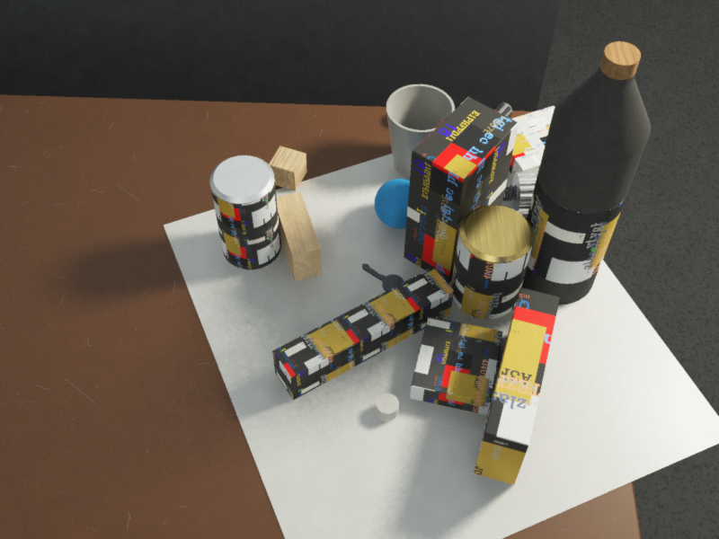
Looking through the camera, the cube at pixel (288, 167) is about 104.4cm away.
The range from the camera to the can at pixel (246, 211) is 91.1cm.
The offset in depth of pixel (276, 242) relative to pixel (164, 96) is -53.1cm.
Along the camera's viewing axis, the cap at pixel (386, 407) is 88.0cm out.
